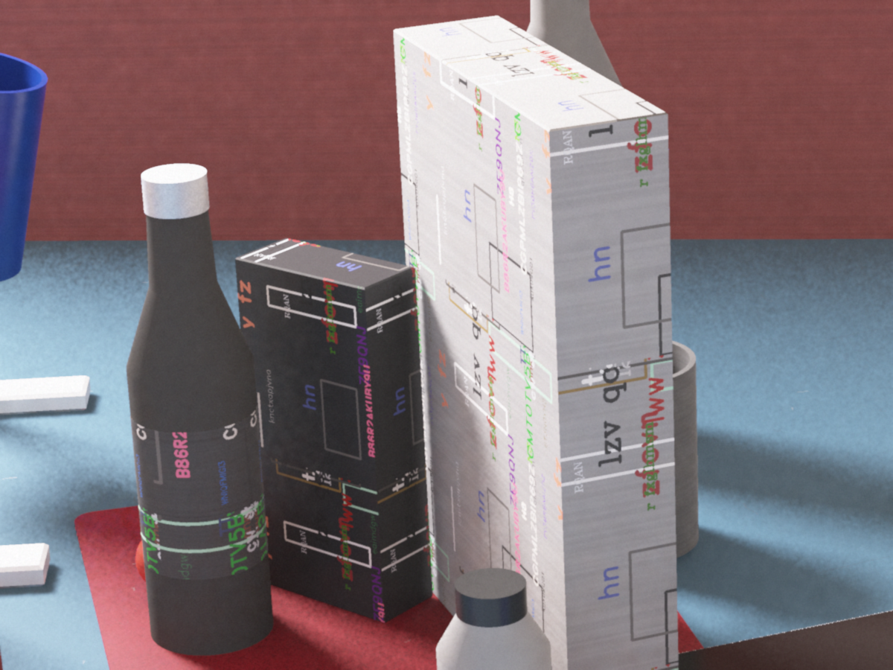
Report the depth value at the box seen at (x=339, y=424). I need it in metres. Number only.
1.31
How far into the scene is the bottle seen at (x=196, y=436), counting from the camera? I need it in metres. Number only.
1.27
Let me check the distance from the point at (x=201, y=321) to the bottle seen at (x=196, y=436). I need it in metres. Number only.
0.05
I'd like the distance from the camera to the point at (x=315, y=503). I need it in metres. Number only.
1.34
How far off is the point at (x=201, y=321) from whoever took this picture? I need it in metres. Number only.
1.26
Estimate the camera's range to the point at (x=390, y=660). I need it in metres. Number only.
1.30
Need depth of the point at (x=335, y=578) from the camera. I need it in metres. Number only.
1.34
What's the z-distance of the point at (x=603, y=668) from the camera? I need it in metres. Number only.
1.19
